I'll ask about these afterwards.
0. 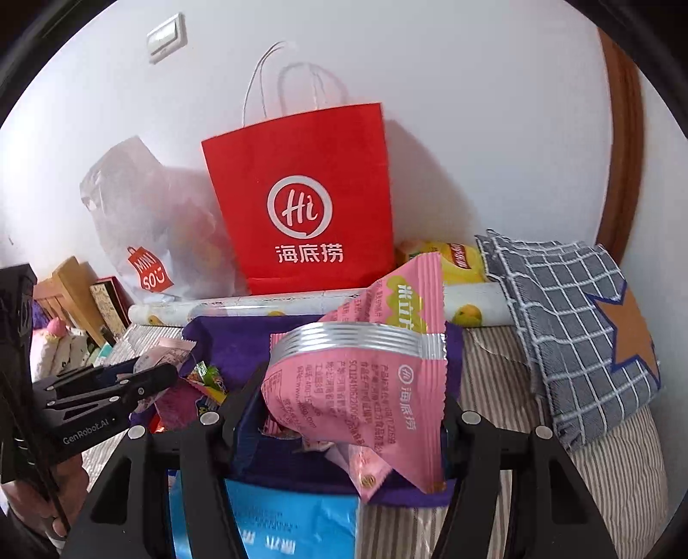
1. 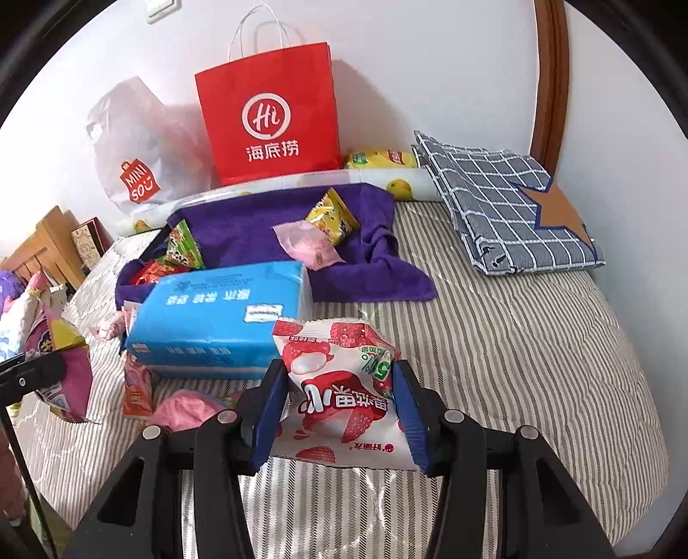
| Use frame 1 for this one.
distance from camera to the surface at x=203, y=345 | 16.5cm. |
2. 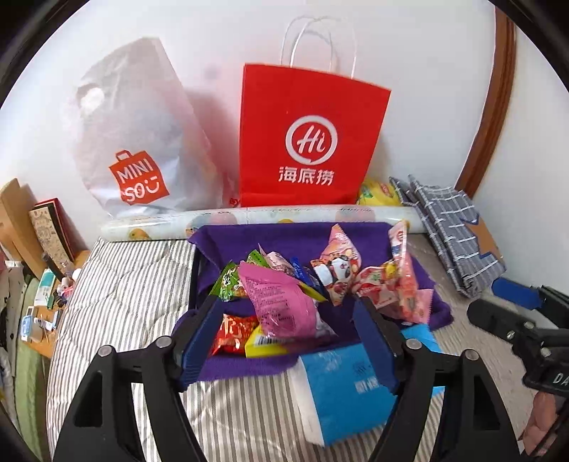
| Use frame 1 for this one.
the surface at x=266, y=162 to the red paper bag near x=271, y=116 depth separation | 6.3cm. |
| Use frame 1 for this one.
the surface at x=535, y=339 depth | 20.7cm. |
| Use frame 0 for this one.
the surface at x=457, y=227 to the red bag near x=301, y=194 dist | 26.6cm. |
